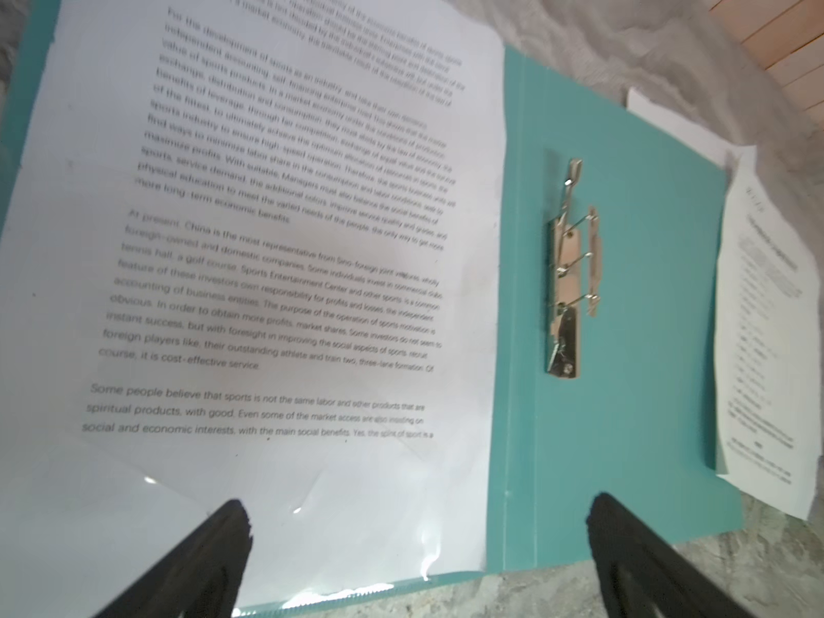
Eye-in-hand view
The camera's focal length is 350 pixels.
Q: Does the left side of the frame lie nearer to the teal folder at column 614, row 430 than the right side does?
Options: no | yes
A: no
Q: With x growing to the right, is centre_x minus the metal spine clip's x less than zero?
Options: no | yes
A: yes
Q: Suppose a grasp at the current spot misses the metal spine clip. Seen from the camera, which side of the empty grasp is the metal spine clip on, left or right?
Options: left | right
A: right
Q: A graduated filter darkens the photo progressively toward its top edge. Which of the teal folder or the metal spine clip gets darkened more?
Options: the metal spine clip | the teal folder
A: the metal spine clip
